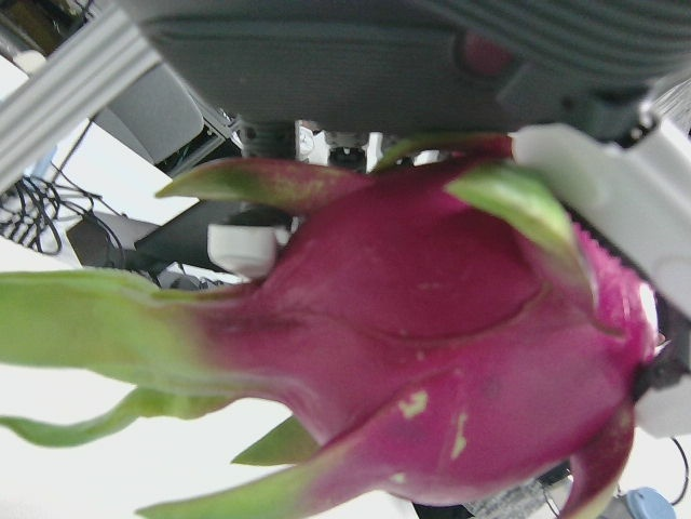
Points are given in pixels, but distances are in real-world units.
<question>How far is the spot at (635, 36) from the spot at (276, 186)?</question>
<answer>about 8.0 centimeters</answer>
<question>Check whether the distance from the camera to the spot at (635, 36) is below 4 centimeters.</question>
<answer>no</answer>
<question>From the camera, how far is the spot at (285, 340)?</question>
<answer>about 11.6 centimeters</answer>
<question>Estimate the distance between the camera and the spot at (309, 363).</question>
<answer>about 11.6 centimeters</answer>
<question>Where along the depth axis is the spot at (390, 69), counting from the camera?</question>
<answer>about 8.7 centimeters</answer>
